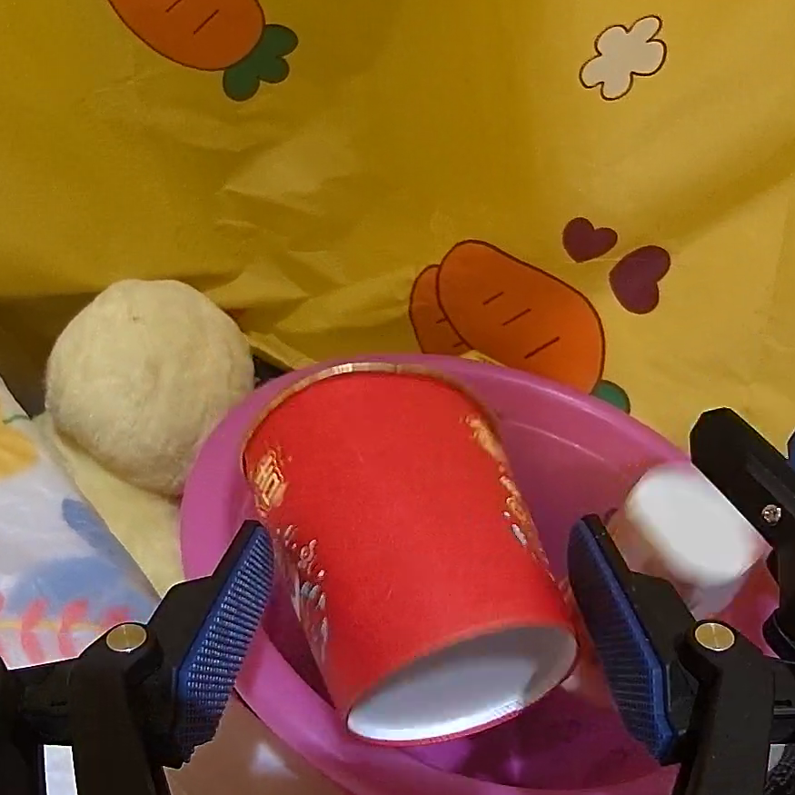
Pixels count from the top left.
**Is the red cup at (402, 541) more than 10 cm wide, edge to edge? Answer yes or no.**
No.

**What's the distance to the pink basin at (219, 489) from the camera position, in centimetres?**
17.1 cm.

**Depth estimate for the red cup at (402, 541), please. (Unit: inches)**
4.3 in.

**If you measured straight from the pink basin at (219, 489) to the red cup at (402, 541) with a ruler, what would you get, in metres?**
0.089 m.

